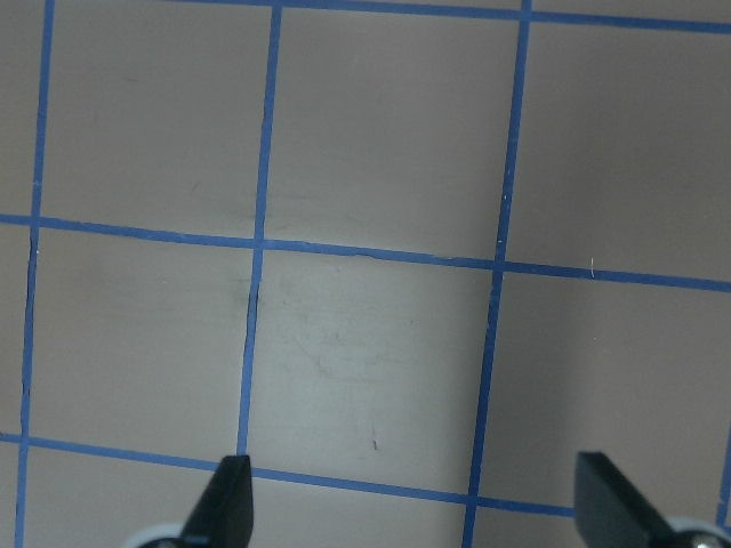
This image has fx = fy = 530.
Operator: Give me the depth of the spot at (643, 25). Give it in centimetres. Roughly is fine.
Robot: The spot at (643, 25) sits about 49 centimetres away.
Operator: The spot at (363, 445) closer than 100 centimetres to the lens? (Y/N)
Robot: Y
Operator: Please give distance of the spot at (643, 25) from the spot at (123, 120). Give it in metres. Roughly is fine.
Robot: That's roughly 0.52 metres.
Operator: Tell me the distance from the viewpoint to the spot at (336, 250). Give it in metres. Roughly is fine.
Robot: The depth is 0.53 metres.
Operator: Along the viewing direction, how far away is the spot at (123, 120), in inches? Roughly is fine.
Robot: 21 inches or so.
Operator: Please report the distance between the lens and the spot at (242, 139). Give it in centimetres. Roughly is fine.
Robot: Roughly 53 centimetres.
